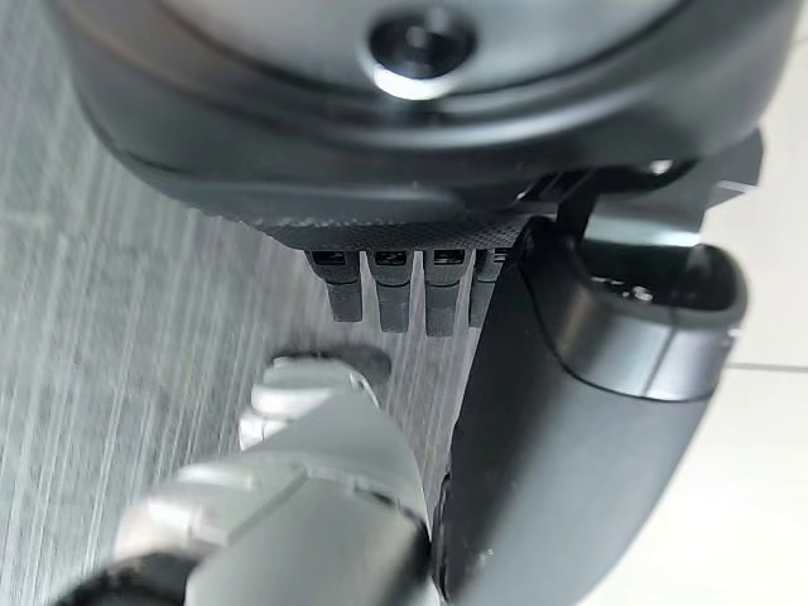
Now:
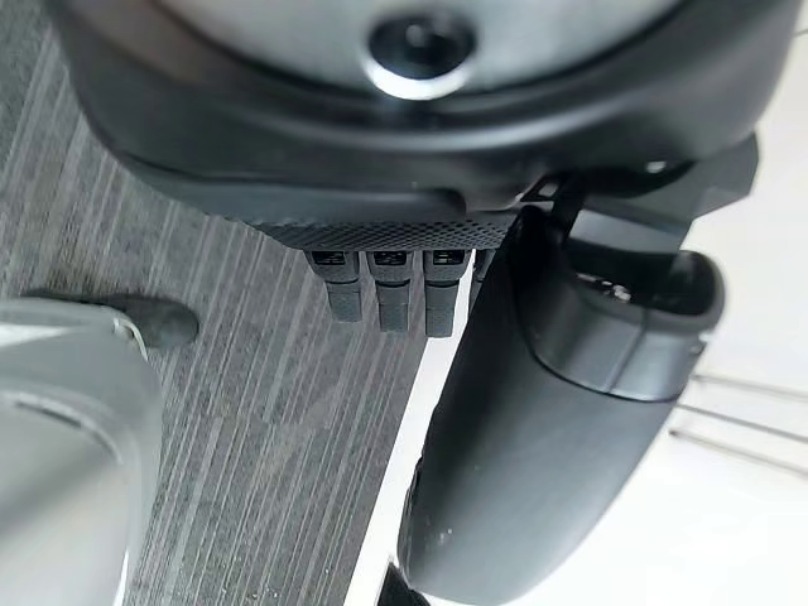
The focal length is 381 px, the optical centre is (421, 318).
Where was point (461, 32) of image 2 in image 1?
on the gripper
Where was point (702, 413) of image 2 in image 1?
out of view
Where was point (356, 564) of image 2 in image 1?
out of view
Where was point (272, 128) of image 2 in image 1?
on the gripper
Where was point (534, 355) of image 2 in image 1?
on the gripper
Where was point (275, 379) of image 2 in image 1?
hidden
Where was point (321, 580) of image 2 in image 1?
out of view
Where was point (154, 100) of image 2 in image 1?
on the gripper
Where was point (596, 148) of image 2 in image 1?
on the gripper
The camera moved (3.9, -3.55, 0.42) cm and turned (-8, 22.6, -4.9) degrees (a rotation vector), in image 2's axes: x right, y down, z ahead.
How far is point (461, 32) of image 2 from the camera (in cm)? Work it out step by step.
In image 1: it moves with the camera, so can't triangulate
Depth ≈ 4.1 cm
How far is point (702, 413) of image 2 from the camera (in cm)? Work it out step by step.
In image 1: out of view, so can't triangulate
Depth ≈ 36.3 cm
